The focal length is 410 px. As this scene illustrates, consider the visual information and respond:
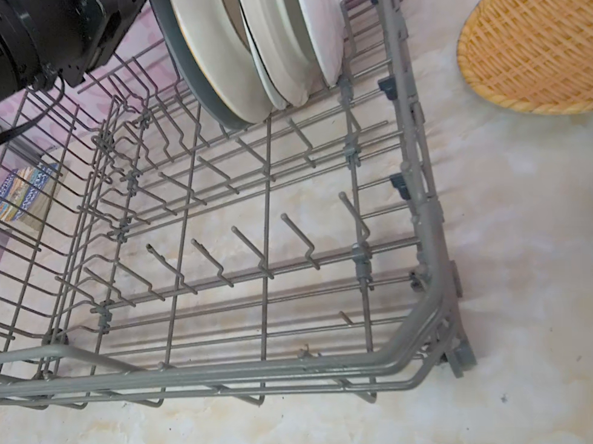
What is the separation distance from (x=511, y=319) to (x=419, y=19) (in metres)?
0.33

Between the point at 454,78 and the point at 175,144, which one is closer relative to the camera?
the point at 454,78

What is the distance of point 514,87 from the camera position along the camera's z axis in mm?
381

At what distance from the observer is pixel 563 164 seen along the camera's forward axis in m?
0.35

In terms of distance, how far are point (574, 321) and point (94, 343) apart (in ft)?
1.48

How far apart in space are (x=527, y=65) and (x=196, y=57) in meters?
0.28

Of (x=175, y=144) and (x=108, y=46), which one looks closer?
(x=108, y=46)

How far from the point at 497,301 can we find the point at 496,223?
60mm

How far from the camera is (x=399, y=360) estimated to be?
190 mm

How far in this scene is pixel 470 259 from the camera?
13.55 inches

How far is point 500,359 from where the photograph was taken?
0.30 meters

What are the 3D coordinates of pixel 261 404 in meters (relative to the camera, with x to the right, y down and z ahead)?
(-0.032, 0.149, 0.345)

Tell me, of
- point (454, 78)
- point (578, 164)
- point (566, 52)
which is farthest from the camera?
point (454, 78)

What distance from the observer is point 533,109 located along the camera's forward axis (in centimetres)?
35.6

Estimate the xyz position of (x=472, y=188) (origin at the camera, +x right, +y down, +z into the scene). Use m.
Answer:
(0.140, -0.024, 0.372)

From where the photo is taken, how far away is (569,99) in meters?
0.35

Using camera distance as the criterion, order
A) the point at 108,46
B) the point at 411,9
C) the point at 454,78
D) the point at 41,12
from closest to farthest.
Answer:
the point at 41,12 → the point at 108,46 → the point at 454,78 → the point at 411,9

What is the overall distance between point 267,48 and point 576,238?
0.26 meters

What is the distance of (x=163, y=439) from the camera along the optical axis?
372 mm

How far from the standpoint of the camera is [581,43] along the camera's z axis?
1.264ft

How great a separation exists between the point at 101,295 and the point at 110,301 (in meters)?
0.03

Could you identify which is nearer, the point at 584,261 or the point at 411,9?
the point at 584,261

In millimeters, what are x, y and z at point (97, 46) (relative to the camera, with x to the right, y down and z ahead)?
(-143, -118, 277)
